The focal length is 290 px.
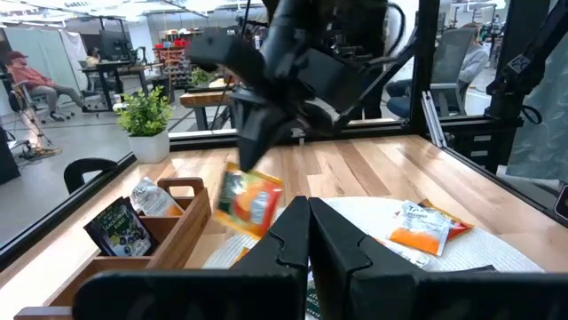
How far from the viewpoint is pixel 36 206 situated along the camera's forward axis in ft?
7.387

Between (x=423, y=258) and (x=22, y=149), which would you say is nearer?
(x=423, y=258)

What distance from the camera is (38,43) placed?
3732mm

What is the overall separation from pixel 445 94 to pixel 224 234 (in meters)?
1.662

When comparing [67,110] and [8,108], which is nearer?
[8,108]

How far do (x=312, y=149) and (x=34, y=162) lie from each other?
3.860m

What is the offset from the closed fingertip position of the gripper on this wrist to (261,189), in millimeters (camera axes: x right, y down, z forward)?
(-35, 8, 180)

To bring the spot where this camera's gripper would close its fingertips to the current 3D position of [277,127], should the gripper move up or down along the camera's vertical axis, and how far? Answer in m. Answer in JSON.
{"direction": "up", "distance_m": 0.056}

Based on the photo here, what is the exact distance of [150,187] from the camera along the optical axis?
1.355ft

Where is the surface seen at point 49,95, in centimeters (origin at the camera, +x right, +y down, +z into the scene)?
(-323.0, -91.3, 387.1)

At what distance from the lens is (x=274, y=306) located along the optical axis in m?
0.036

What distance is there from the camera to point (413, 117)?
29.71 inches

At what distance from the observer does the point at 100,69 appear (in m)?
4.007

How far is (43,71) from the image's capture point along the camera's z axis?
3.780 m

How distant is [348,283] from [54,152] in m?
4.295

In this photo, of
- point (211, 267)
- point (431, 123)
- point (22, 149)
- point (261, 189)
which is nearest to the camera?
point (261, 189)

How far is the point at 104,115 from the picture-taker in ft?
15.509

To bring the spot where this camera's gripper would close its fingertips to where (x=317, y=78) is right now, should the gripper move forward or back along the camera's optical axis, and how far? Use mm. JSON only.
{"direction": "forward", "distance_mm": 151}

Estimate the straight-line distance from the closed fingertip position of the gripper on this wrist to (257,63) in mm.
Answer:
184

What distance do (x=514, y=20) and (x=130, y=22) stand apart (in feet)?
15.211

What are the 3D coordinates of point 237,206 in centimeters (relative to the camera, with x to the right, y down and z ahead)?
(-5.0, 4.5, 29.2)

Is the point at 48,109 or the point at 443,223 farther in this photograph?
the point at 48,109

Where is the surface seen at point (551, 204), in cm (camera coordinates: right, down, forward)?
(40.1, 6.4, 43.0)

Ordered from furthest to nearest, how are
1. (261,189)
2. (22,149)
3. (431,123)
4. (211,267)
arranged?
(22,149), (431,123), (211,267), (261,189)

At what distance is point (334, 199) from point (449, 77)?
1.526m

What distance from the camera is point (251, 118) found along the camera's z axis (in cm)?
29.1

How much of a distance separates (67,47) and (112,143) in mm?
1786
